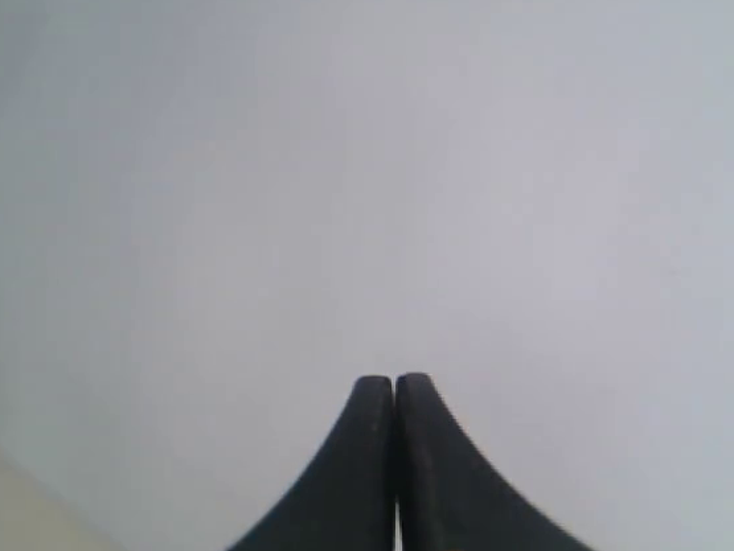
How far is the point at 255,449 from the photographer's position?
683mm

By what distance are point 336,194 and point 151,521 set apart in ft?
1.47

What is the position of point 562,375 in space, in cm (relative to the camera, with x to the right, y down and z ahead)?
(15.9, 8.1, 53.1)

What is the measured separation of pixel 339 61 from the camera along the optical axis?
562 mm

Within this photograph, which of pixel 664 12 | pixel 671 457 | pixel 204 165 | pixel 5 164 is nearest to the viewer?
pixel 664 12

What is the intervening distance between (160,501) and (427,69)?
554mm

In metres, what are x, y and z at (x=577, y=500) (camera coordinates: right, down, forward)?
(0.172, 0.183, 0.544)

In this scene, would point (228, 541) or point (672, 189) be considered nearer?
point (672, 189)

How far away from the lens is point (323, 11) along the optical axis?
56.0 centimetres

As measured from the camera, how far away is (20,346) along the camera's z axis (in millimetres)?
827

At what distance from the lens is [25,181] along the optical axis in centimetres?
74.6

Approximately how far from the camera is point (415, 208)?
1.822 feet

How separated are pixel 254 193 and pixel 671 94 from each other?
0.37 metres

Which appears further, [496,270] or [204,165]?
[204,165]

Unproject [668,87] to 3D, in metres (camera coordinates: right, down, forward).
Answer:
(0.215, -0.134, 0.458)

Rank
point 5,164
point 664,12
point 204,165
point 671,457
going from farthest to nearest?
point 5,164 > point 204,165 > point 671,457 > point 664,12

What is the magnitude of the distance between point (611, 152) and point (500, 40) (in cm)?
12.3

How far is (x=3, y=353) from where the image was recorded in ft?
2.77

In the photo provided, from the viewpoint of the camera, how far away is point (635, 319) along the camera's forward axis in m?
0.50

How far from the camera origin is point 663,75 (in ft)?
1.50

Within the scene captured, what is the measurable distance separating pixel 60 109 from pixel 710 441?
0.69 meters

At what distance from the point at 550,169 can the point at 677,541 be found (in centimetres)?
30.3

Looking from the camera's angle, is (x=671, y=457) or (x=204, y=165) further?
(x=204, y=165)
